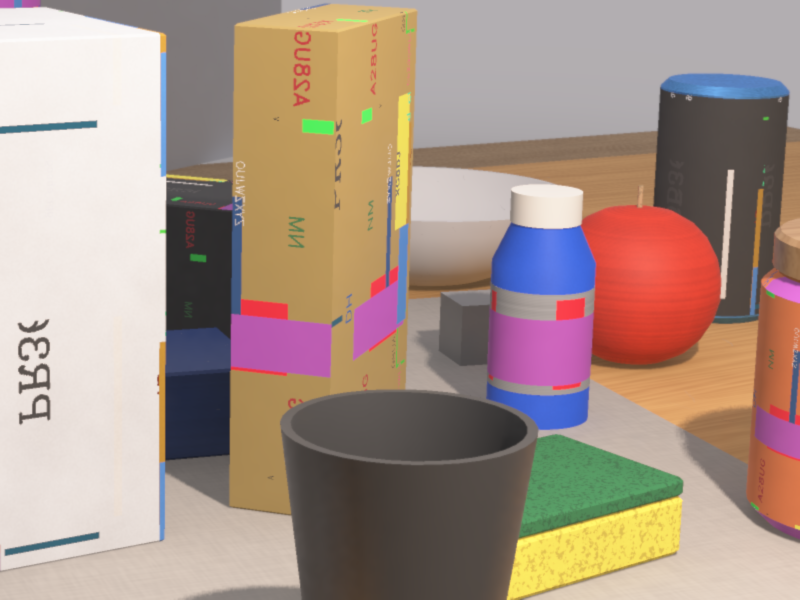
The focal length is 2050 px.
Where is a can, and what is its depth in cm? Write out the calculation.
Pixel: (726, 174)
Edges: (654, 194), (781, 203)
Size in pixels = √((781 − 654)² + (203 − 194)²) = 127 px
True size ≈ 6.5 cm
Depth = focal length × true size / size in pixels = 2050 × 6.5 / 127 = 104.9 cm
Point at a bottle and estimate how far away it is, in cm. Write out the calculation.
Pixel: (542, 309)
Edges: (490, 304), (593, 309)
Size in pixels = √((593 − 490)² + (309 − 304)²) = 103 px
True size ≈ 4.3 cm
Depth = focal length × true size / size in pixels = 2050 × 4.3 / 103 = 85.6 cm
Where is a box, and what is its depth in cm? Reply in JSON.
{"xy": [316, 222], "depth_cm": 71.3}
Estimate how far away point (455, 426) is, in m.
0.605
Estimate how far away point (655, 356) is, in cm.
95.0
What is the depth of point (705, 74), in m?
1.076
